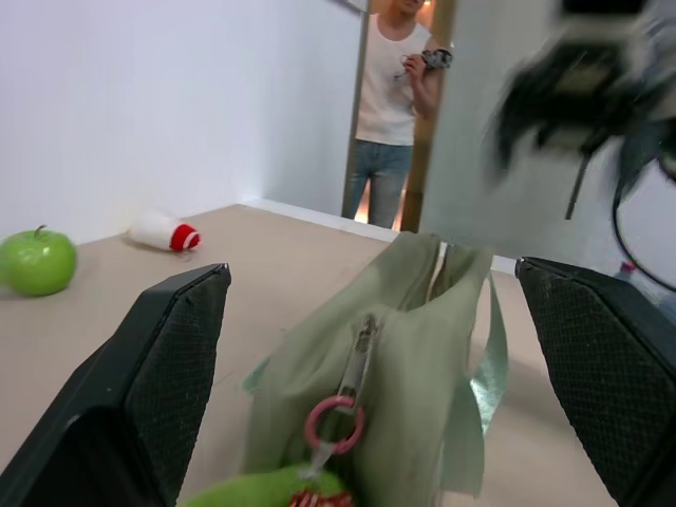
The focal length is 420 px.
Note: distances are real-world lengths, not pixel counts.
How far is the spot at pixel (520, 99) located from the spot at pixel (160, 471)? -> around 24.8 cm
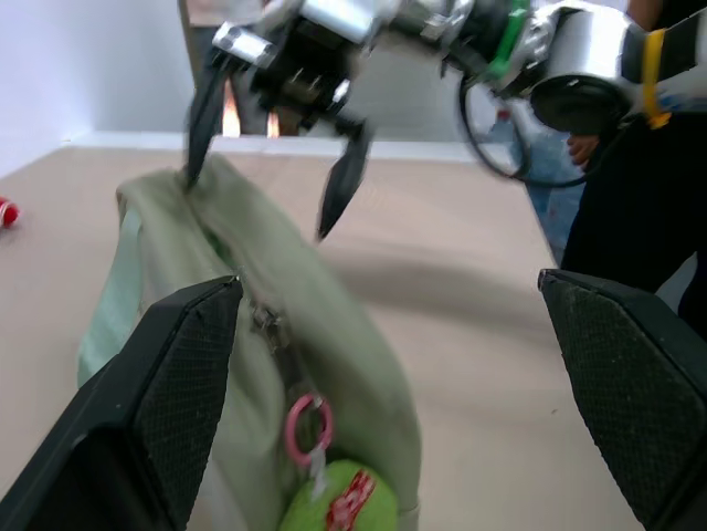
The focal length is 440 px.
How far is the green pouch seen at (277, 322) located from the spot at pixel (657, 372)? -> around 13.5 cm
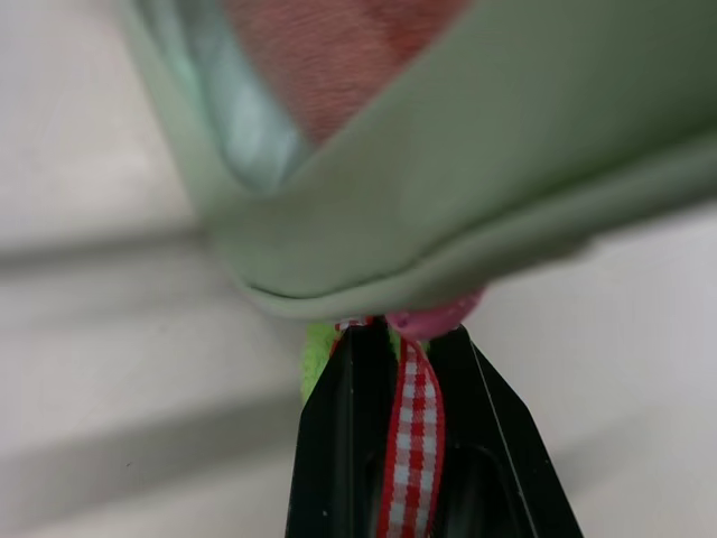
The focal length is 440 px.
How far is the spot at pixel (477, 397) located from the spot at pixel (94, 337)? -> around 8.1 cm
